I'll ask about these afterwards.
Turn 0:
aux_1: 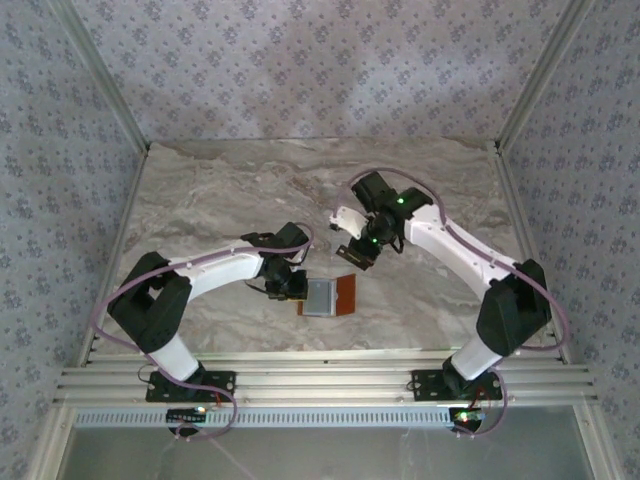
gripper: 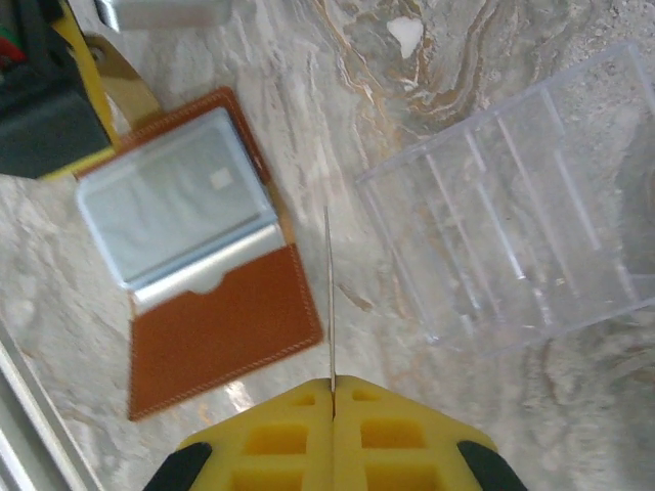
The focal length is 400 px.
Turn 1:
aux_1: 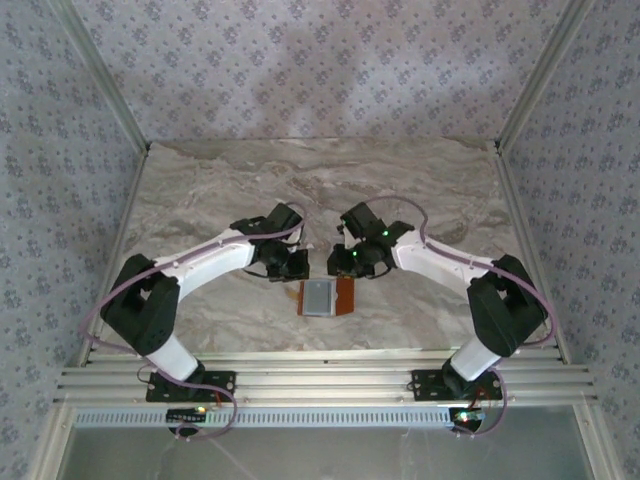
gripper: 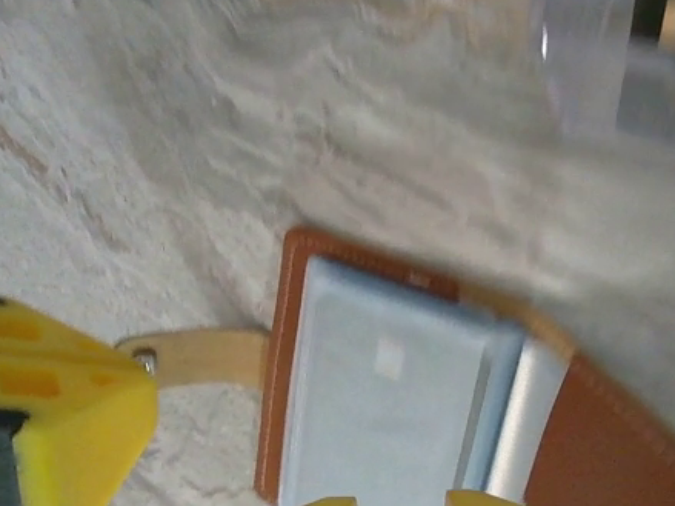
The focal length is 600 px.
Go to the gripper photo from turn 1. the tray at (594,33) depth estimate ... 5 in
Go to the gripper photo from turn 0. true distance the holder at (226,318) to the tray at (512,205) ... 6 in
